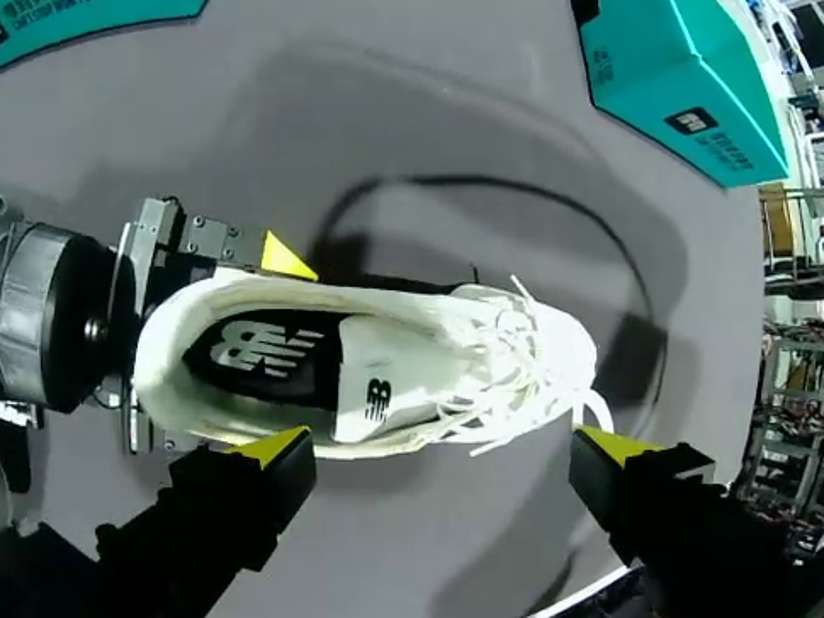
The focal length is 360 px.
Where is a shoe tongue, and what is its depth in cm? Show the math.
Pixel: (398, 372)
Endpoints: (398, 428), (404, 327)
Apparent span = √((404 - 398)² + (428 - 327)²) = 101 px
Real span ≈ 4.4 cm
Depth = focal length × real span / apparent span = 360 × 4.4 / 101 = 15.7 cm
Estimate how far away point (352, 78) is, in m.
0.23
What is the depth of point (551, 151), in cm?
30.1
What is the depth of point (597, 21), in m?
0.29
